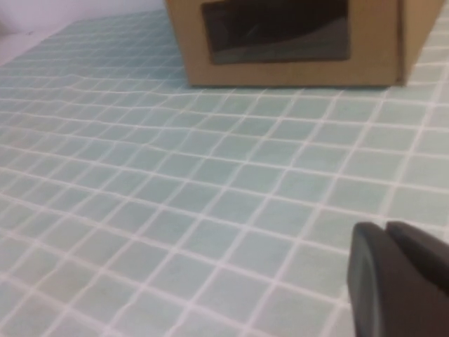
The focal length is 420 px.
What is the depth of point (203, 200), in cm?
39.1
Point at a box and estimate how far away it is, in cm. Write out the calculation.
Position in the image: (236, 42)
Endpoints: (178, 43), (423, 43)
Span in pixels = 423 - 178 = 245 px
Real span ≈ 28.8 cm
Depth = focal length · real span / span in pixels = 420 · 28.8 / 245 = 49.4 cm
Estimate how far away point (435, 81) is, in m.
0.427
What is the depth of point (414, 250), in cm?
9.0
